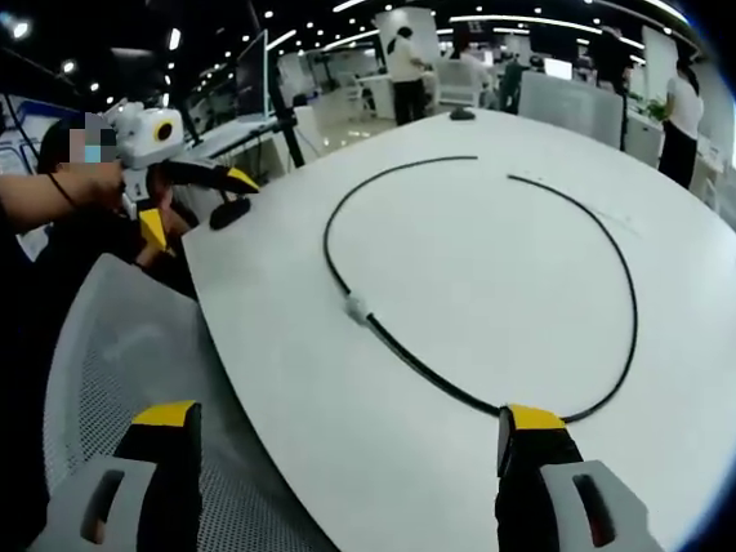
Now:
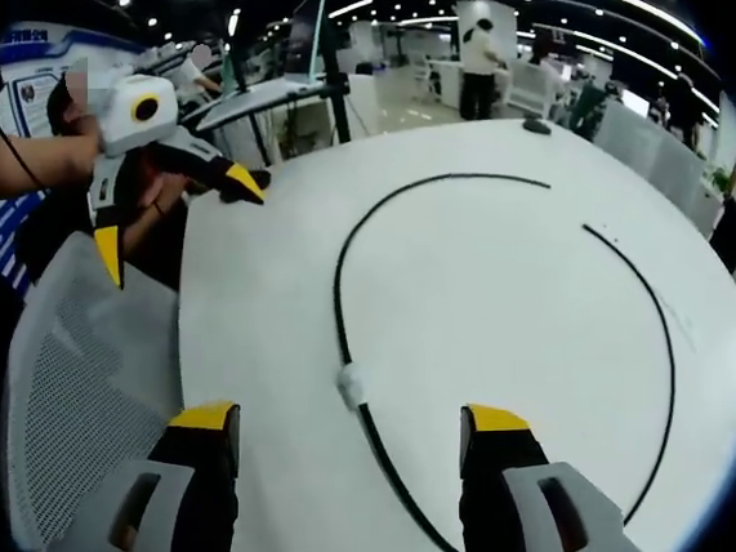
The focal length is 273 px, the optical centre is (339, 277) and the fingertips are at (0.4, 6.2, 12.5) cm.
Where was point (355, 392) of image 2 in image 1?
[361, 308]
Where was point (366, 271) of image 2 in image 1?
[349, 244]
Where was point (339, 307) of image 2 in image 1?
[332, 265]
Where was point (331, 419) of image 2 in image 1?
[347, 337]
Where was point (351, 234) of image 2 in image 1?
[328, 222]
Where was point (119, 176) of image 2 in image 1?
[146, 182]
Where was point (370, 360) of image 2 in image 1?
[370, 291]
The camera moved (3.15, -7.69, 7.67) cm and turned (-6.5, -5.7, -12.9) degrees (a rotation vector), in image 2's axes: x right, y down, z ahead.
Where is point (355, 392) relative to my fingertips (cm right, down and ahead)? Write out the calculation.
In image 1: (361, 308)
Lens distortion: small
Without the rotation = (361, 308) rotated by (6.5, 5.7, 12.9) degrees = (384, 285)
Disparity in y = 285 - 392 = -107 px
Pixels from centre = 285 - 277 = 8 px
Depth = (focal length × move down - pixels from centre × move ahead) / disparity = (273 × (-7.69) - 8 × 7.67) / (-107) = (-2099.37 - 61.36) / (-107) = -2160.73 / (-107) = 20.2 cm
Right of the camera ≈ 1.2 cm
Down from the camera ≈ 9.1 cm
Offset = (right, down, depth) - fingertips = (1.2, 9.1, 20.2) - (0.4, 6.2, 12.5) = (0.8, 2.9, 7.7) cm
Between the fingers? no
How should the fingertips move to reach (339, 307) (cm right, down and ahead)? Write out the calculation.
In image 1: (332, 265)
Lens distortion: small
Without the rotation = (332, 265) rotated by (6.5, 5.7, 12.9) degrees = (365, 236)
Disparity in y = 236 - 307 = -71 px
Pixels from centre = 236 - 277 = -41 px
Depth = (focal length × move down - pixels from centre × move ahead) / disparity = (273 × (-7.69) - (-41) × 7.67) / (-71) = (-2099.37 - (-314.47)) / (-71) = -1784.9 / (-71) = 25.1 cm
Right of the camera = (x - centre x) × depth / focal length = (339 - 339) × 25.1 / 273 = 0.0 cm
Down from the camera = (y - centre y) × depth / focal length = (307 - 277) × 25.1 / 273 = 2.8 cm
Offset = (right, down, depth) - fingertips = (0.0, 2.8, 25.1) - (0.4, 6.2, 12.5) = (-0.4, -3.4, 12.6) cm
Between the fingers? no
